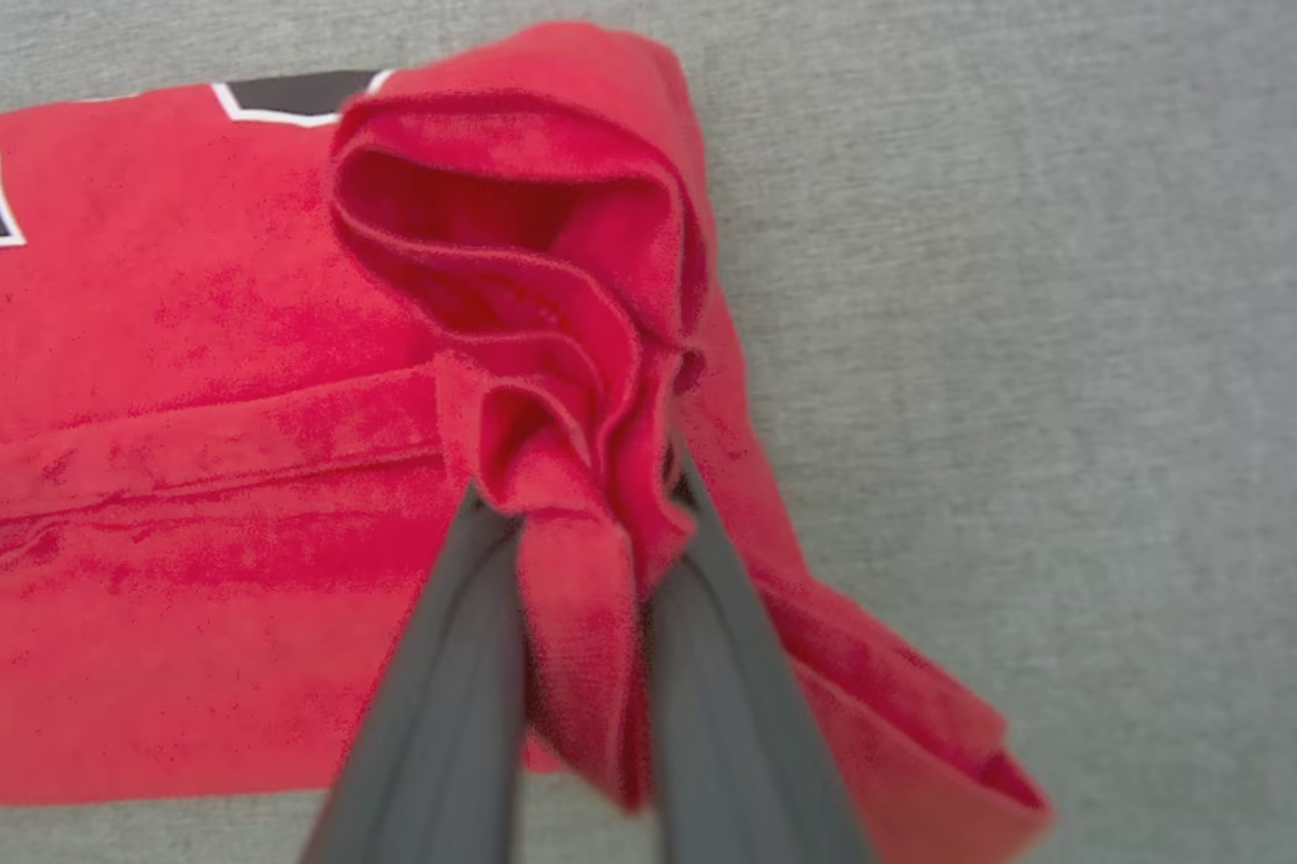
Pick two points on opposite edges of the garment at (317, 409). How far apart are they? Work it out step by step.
True size: about 14.6 cm
Endpoints: (297, 787), (336, 72)
Size in pixels = sqrt((336 - 297)^2 + (787 - 72)^2) = 716 px
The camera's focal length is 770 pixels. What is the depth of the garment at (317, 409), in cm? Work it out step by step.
Distance = focal length * true size / size in pixels = 770 * 14.6 / 716 = 15.7 cm
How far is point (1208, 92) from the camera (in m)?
0.148
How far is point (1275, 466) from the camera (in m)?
0.134
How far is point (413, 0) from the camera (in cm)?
17.5
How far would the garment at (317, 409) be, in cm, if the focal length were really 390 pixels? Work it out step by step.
Distance = focal length * true size / size in pixels = 390 * 14.6 / 716 = 8.0 cm
